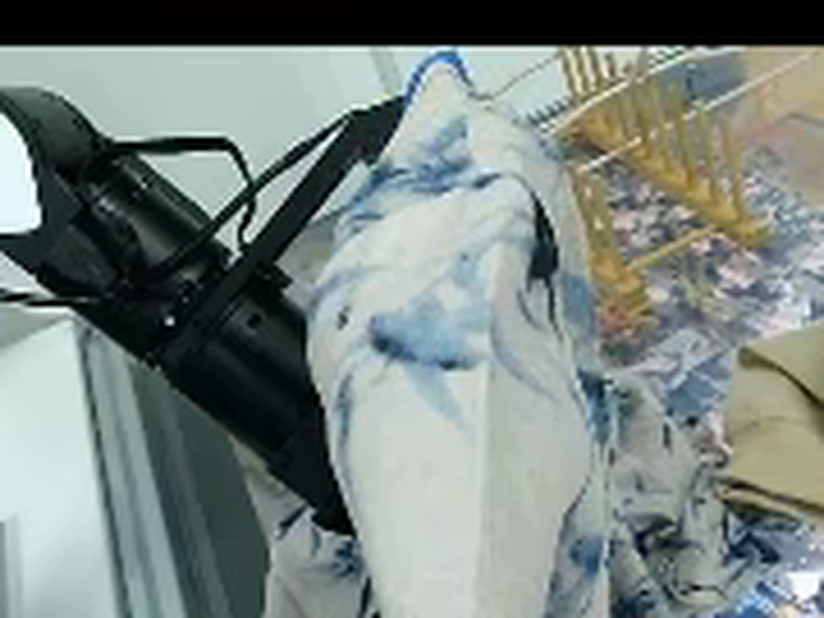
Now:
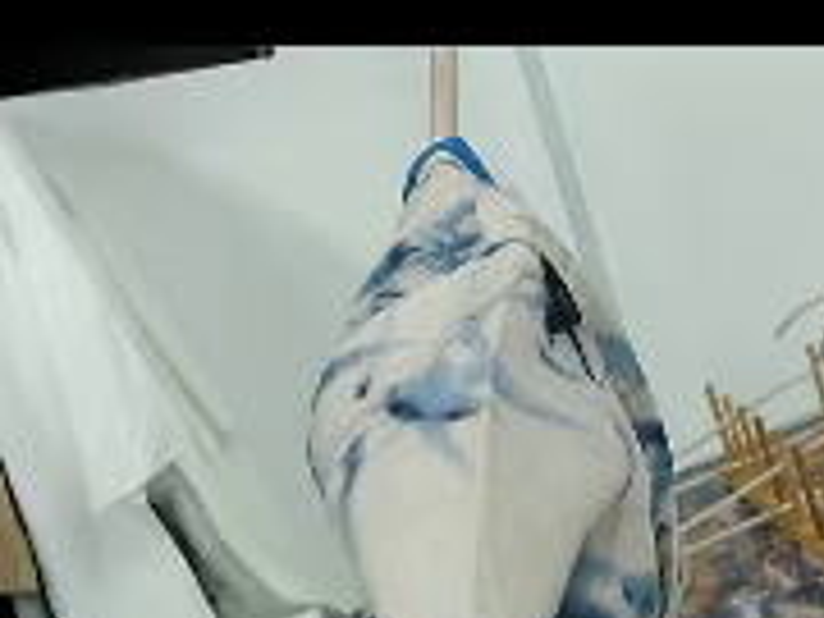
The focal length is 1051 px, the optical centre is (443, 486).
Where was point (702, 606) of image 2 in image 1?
hidden
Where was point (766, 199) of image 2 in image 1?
out of view
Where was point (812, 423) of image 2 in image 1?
[561, 109]
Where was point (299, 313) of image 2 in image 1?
out of view
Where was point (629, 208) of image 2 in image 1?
out of view
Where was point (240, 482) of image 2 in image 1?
out of view
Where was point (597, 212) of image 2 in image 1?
out of view
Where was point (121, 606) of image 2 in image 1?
out of view
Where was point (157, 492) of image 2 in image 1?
out of view
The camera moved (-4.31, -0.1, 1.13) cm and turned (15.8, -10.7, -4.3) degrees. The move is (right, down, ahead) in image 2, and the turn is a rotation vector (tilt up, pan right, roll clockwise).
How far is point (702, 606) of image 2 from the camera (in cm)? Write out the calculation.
In image 1: hidden, so can't triangulate
Estimated depth ≈ 92.3 cm
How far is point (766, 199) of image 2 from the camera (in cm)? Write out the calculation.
In image 1: out of view, so can't triangulate
Estimated depth ≈ 116.5 cm
